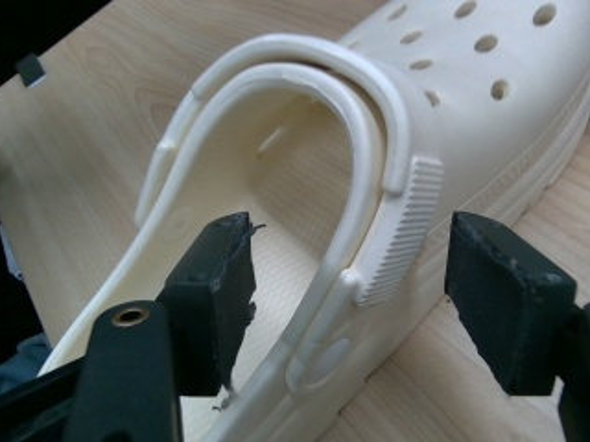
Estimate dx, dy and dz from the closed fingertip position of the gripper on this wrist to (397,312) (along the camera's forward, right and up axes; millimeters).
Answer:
(23, 20, -25)

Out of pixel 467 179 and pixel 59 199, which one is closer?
pixel 467 179

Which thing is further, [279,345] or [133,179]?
[133,179]

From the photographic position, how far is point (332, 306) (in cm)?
9.9

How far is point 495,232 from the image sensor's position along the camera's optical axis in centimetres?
8.3

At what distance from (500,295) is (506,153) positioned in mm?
59

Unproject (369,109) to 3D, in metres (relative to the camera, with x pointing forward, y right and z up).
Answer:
(0.091, 0.017, 0.026)

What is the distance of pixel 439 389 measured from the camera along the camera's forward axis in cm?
14.2

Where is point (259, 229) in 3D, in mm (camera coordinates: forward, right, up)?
(203, -18, -4)

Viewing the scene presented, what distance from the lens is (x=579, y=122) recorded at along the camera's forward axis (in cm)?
15.2

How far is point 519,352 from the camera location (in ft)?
0.231

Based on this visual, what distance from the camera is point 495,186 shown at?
11.5cm

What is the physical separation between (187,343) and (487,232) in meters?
0.065

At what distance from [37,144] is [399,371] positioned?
0.990 feet

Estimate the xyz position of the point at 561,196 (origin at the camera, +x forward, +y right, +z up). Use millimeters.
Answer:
(160, 111, 10)

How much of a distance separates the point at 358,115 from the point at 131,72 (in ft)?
0.913

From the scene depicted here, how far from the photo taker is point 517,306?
0.228ft

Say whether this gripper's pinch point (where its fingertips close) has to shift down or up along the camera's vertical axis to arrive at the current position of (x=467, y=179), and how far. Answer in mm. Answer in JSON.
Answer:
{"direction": "up", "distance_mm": 19}

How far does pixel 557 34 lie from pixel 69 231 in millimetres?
264

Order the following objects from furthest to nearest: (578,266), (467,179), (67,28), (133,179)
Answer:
(67,28)
(133,179)
(578,266)
(467,179)

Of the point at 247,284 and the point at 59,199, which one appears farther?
the point at 59,199

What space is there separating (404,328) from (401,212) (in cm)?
7.4

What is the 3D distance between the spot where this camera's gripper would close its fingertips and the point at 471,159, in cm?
4.5

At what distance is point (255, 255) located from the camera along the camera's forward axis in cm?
19.7

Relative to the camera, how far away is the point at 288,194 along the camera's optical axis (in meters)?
0.208

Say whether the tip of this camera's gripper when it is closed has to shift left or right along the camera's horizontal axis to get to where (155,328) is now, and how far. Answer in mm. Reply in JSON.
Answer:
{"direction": "left", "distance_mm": 38}

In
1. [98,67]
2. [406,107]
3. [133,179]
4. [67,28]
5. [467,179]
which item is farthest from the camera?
[67,28]
